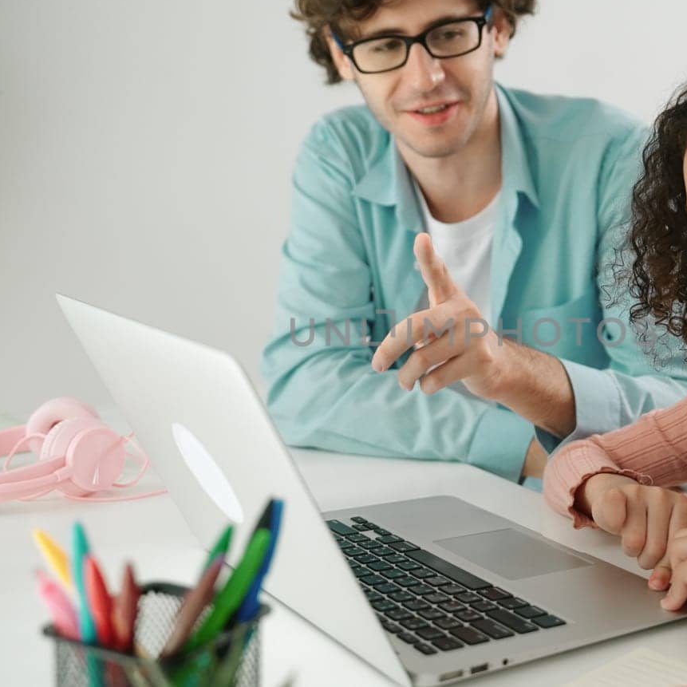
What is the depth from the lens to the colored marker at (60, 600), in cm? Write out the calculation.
Edges: (45, 572), (72, 639)
Actual span across the view ≈ 3.0 cm
Span in pixels = √((72 - 45)² + (639 - 572)²) = 72 px
Focal length ≈ 1150 px
Distance from the camera = focal length × actual span / span in pixels = 1150 × 3.0 / 72 = 47.9 cm
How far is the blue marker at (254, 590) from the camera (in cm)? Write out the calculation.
Edges: (275, 498), (245, 622)
Actual span across the view ≈ 5.4 cm
Span in pixels = √((275 - 245)² + (622 - 498)²) = 128 px
Distance from the camera = focal length × actual span / span in pixels = 1150 × 5.4 / 128 = 48.5 cm
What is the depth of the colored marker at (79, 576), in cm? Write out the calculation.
Edges: (77, 521), (88, 644)
Actual span across the view ≈ 5.0 cm
Span in pixels = √((88 - 77)² + (644 - 521)²) = 123 px
Distance from the camera = focal length × actual span / span in pixels = 1150 × 5.0 / 123 = 46.7 cm
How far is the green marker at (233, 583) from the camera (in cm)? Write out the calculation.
Edges: (269, 531), (197, 650)
Actual span across the view ≈ 5.8 cm
Span in pixels = √((269 - 197)² + (650 - 531)²) = 139 px
Distance from the camera = focal length × actual span / span in pixels = 1150 × 5.8 / 139 = 48.0 cm
